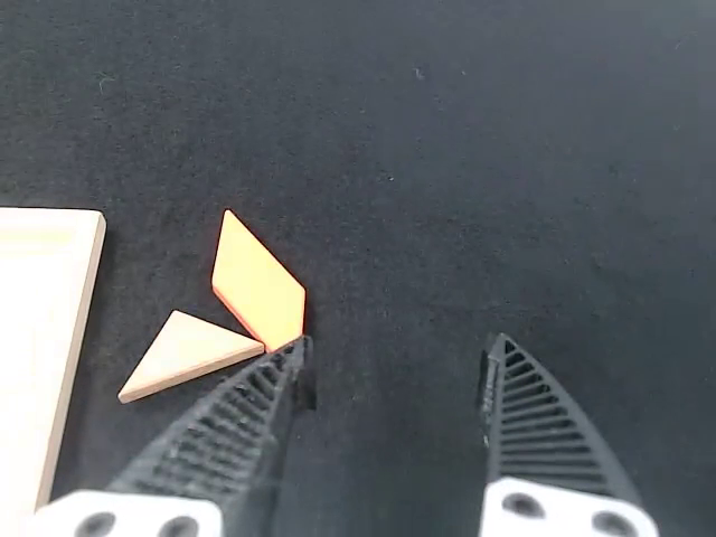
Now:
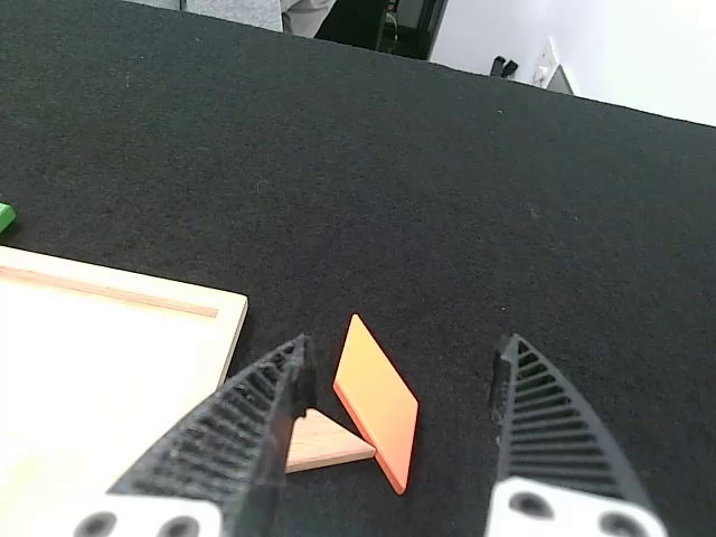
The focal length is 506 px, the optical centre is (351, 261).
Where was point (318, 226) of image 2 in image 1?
[178, 122]
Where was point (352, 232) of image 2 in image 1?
[220, 122]
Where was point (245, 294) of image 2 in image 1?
[101, 210]
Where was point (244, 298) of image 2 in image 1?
[98, 214]
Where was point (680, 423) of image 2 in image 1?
[574, 262]
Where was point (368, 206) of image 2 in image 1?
[235, 91]
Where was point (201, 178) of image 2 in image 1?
[32, 87]
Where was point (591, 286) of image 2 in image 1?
[481, 142]
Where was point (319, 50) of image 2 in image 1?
out of view
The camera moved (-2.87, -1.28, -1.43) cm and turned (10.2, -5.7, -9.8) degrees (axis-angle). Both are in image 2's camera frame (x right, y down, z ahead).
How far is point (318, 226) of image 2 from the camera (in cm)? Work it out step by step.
In image 1: (178, 122)
Lens distortion: small
With the camera's turn undone = (178, 122) rotated by (-10.2, 5.7, 9.8) degrees = (254, 196)
Disparity in x = 254 − 318 = -64 px
Pixels from centre = 254 − 351 = -97 px
Depth = (focal length × move right − pixels from centre × move ahead) ÷ disparity = (506 × (-2.87) − (-97) × (-1.43)) ÷ (-64) = (-1452.22 − 138.71) ÷ (-64) = -1590.93 ÷ (-64) = 24.9 cm
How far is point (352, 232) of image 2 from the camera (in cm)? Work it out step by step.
In image 1: (220, 122)
Lens distortion: small
With the camera's turn undone = (220, 122) rotated by (-10.2, 5.7, 9.8) degrees = (293, 202)
Disparity in x = 293 − 352 = -59 px
Pixels from centre = 293 − 351 = -58 px
Depth = (focal length × move right − pixels from centre × move ahead) ÷ disparity = (506 × (-2.87) − (-58) × (-1.43)) ÷ (-59) = (-1452.22 − 82.94) ÷ (-59) = -1535.16 ÷ (-59) = 26.0 cm
